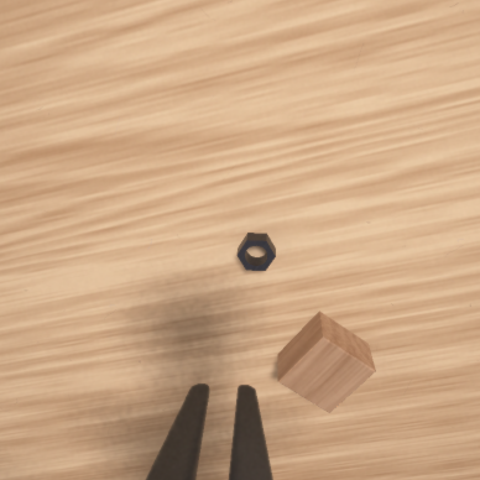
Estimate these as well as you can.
- sideways alignment to the nut @ <256, 261> (cm): right by 0.4
- fingertip-to-block @ <324, 363> distance (cm): 16.6
- the spot at <32, 385> left/right from fingers (cm): left by 15.1
- forward fingertip travel left to the nut @ <256, 261> (cm): 14.8
